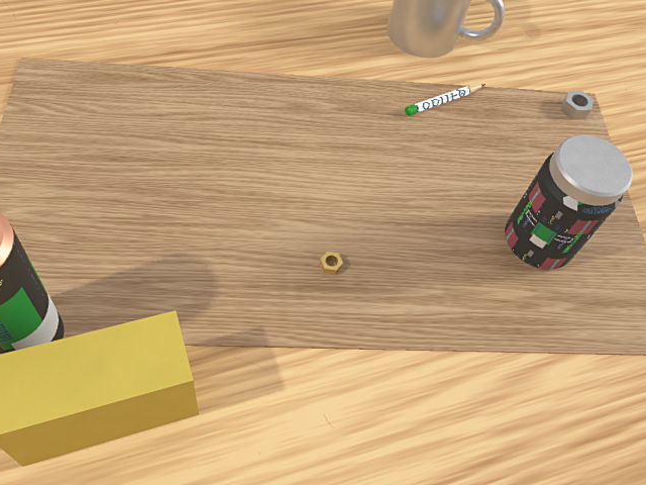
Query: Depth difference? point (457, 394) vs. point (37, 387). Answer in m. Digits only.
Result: 0.101
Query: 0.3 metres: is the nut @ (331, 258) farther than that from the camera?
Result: Yep
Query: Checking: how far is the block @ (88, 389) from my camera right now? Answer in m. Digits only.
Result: 0.383
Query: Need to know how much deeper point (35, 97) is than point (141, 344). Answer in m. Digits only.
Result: 0.183
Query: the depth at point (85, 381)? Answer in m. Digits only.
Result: 0.385
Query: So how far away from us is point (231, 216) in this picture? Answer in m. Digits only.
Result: 0.540
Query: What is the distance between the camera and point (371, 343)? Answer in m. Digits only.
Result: 0.493
